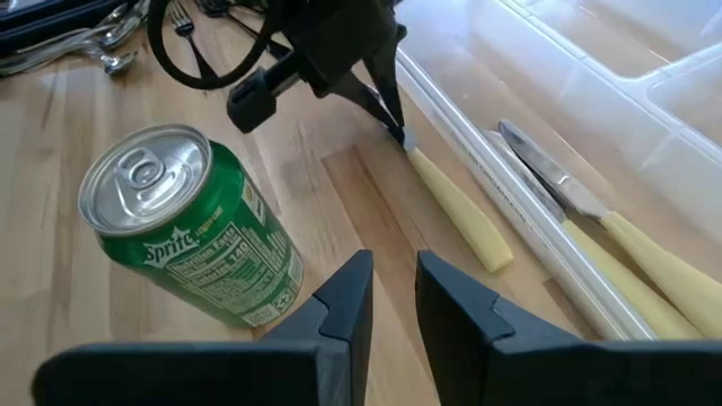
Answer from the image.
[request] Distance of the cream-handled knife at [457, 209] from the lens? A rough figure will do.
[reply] Approximately 10 inches
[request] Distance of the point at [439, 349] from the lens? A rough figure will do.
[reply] Approximately 3 inches
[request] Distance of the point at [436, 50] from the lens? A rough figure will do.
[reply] Approximately 14 inches
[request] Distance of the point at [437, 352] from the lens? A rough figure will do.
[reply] Approximately 3 inches
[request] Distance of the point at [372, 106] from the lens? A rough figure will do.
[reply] Approximately 11 inches
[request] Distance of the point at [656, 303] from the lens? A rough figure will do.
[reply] Approximately 7 inches
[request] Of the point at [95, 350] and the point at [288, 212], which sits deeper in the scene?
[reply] The point at [288, 212]
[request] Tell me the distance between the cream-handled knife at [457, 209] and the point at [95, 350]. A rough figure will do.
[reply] Approximately 10 inches
